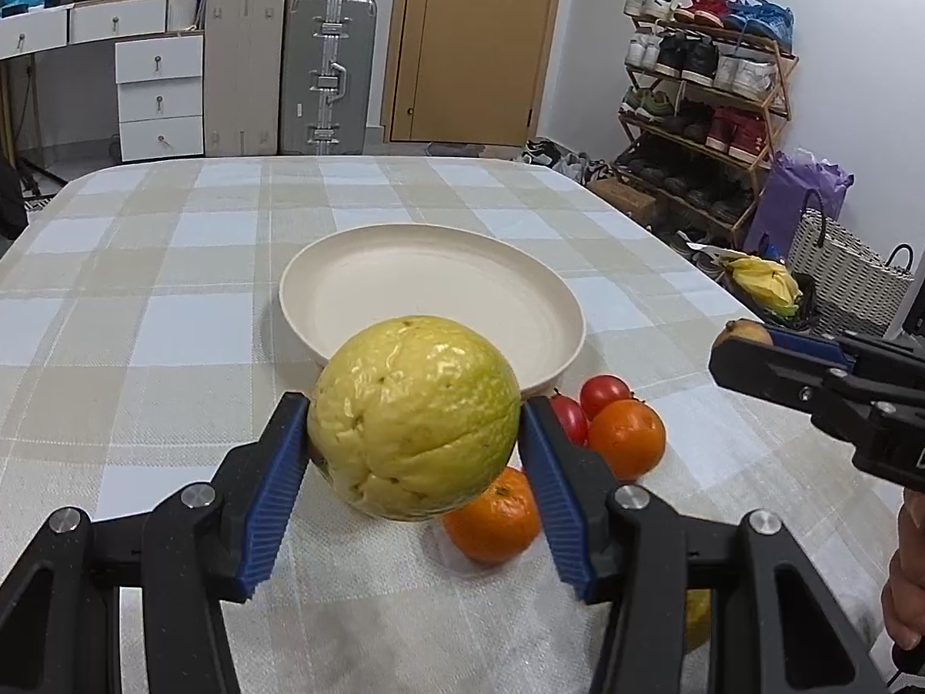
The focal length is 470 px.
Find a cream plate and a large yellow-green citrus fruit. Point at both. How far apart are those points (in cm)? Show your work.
Cream plate: pixel (343, 291), depth: about 38.3 cm
Large yellow-green citrus fruit: pixel (414, 418), depth: about 9.6 cm
Gap across the image: about 6.1 cm
Depth gap = 38.3 - 9.6 = 28.7 cm
Total distance = sqrt(gap across the image^2 + depth gap^2) = sqrt(6.1^2 + 28.7^2) = 29.3 cm
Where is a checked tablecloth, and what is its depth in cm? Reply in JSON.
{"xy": [120, 353], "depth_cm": 29.0}
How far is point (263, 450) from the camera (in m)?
0.088
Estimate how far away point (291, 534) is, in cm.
20.4
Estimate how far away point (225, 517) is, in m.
0.069
